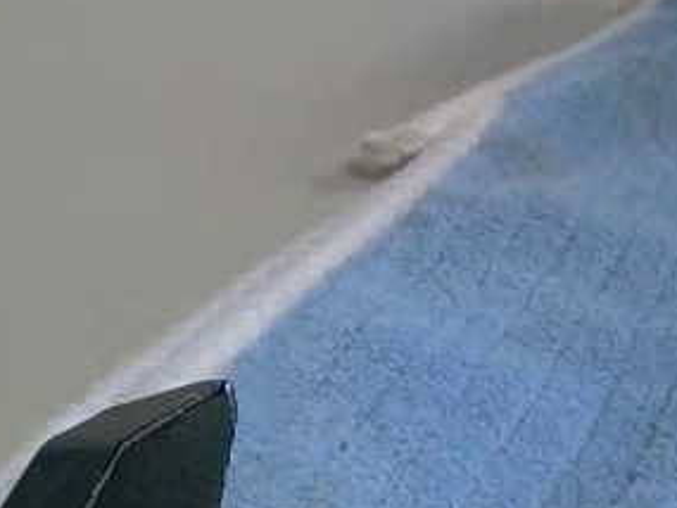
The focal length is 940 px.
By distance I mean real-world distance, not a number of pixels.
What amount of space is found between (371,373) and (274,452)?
2.4cm

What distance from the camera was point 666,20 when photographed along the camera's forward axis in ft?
0.944

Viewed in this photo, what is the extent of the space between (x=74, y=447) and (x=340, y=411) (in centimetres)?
7.9

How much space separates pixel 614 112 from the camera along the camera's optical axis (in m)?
0.239

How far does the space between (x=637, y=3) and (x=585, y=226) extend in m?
0.152

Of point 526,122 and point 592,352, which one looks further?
point 526,122

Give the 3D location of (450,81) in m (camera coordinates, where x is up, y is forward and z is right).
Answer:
(0.048, 0.264, 0.031)

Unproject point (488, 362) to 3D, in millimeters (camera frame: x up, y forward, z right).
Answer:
(-19, 163, 26)

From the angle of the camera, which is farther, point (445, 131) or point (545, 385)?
point (445, 131)

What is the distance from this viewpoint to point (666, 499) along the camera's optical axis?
13.9 cm

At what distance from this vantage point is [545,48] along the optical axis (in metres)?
0.286

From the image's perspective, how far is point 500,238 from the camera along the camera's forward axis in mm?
192

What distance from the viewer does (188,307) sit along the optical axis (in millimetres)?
180

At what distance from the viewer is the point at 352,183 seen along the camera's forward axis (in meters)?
0.220

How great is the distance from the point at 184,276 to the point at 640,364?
0.291 ft

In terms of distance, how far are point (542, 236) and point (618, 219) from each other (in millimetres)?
20

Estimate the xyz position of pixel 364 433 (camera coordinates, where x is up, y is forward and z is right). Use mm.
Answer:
(-29, 150, 4)

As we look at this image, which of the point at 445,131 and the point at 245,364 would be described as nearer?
the point at 245,364

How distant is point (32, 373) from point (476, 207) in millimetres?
94

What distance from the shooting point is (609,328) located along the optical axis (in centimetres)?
17.2

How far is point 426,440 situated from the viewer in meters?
0.150
